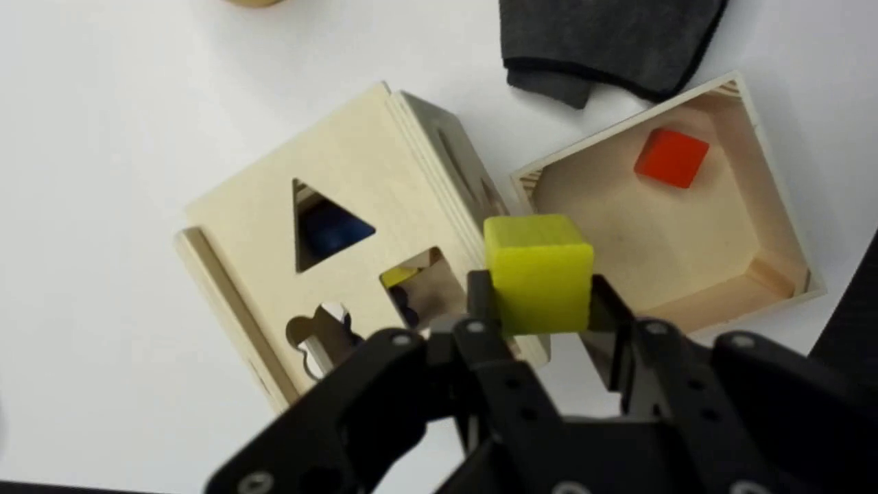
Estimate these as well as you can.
- grip width for the yellow block @ (542, 284): 3.1 cm
- estimated 3D distance, the shape sorting box @ (363, 151) to the red block @ (673, 158): 18.5 cm
- the red block @ (673, 158) physical width: 3.4 cm
- camera-nearest of the yellow block @ (542, 284) and the shape sorting box @ (363, 151): The yellow block
